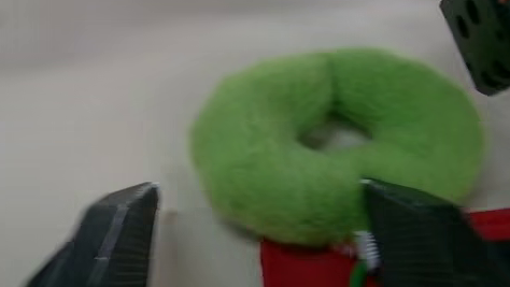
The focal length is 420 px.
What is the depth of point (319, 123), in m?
0.120
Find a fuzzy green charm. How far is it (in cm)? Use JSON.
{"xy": [289, 191], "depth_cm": 9.7}
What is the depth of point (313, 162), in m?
0.101
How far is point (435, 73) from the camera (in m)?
0.114
